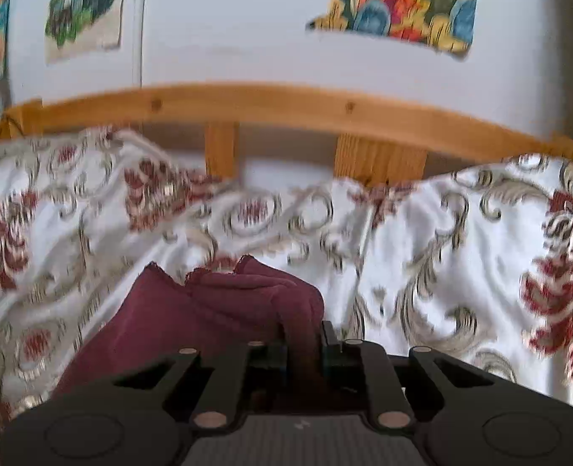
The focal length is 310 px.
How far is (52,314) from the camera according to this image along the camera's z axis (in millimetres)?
272

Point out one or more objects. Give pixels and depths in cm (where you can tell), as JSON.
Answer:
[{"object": "bedspread", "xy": [468, 256], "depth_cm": 23.5}, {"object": "garment", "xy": [181, 315]}, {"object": "wooden headboard", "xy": [282, 104], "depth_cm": 38.5}]

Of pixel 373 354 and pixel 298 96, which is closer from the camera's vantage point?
pixel 373 354

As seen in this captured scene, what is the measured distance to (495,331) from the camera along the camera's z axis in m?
0.182

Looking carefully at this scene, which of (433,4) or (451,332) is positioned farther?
(433,4)

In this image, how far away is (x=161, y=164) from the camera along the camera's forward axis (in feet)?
1.514

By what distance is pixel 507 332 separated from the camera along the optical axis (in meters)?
0.177

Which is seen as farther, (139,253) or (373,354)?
(139,253)

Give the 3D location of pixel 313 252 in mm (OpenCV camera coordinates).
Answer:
(26, 19, 308)

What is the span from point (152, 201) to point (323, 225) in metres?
0.250

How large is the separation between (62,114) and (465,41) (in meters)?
0.705

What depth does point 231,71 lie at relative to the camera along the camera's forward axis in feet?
1.462

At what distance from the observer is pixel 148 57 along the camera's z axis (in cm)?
46.1

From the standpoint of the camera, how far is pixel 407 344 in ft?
0.705

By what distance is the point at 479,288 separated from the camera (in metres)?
0.211

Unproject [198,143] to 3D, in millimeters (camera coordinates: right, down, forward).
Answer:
(-140, -143, 474)

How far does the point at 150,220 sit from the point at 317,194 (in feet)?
0.732

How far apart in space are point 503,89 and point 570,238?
0.284 meters
